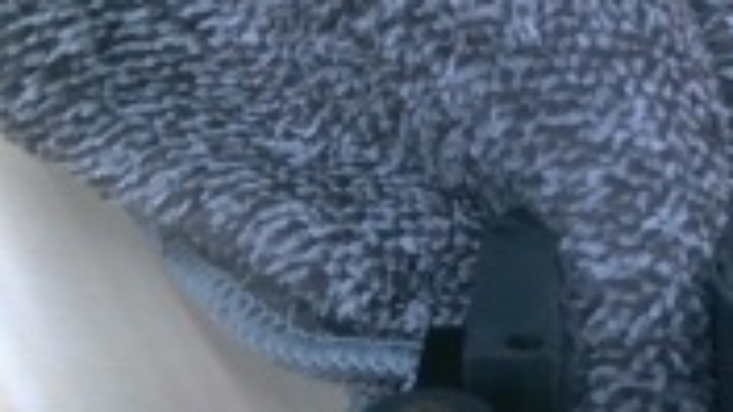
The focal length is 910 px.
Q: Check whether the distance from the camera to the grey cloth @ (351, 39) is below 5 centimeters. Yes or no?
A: No
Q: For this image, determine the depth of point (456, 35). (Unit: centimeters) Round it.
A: About 9 centimeters from the camera.
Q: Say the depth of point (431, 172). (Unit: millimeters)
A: The camera is 94 millimeters from point (431, 172).
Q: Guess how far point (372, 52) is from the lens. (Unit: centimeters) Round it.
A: Approximately 9 centimeters.
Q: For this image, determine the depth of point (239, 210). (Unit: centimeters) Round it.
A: Approximately 10 centimeters.
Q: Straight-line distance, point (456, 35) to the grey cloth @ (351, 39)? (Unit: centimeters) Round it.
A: It's about 1 centimeter.
